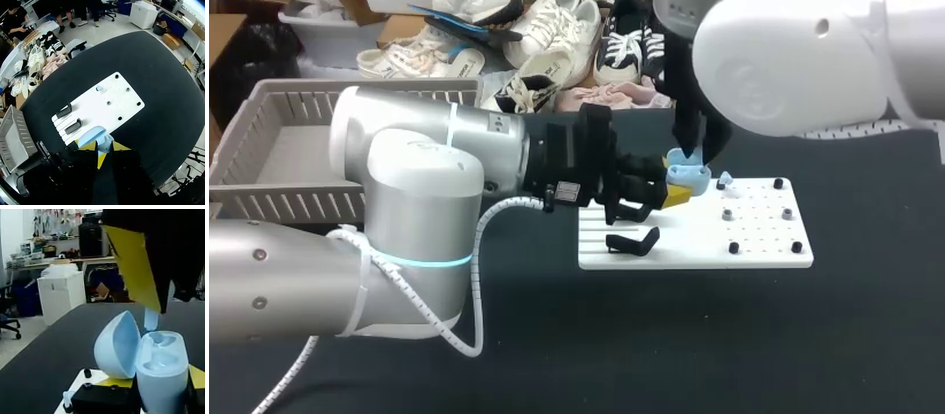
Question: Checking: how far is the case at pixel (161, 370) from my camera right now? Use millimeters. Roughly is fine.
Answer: 88 mm

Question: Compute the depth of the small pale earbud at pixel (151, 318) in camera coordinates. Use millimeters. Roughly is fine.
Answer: 102 mm

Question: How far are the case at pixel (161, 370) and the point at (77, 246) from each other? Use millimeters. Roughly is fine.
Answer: 3399 mm

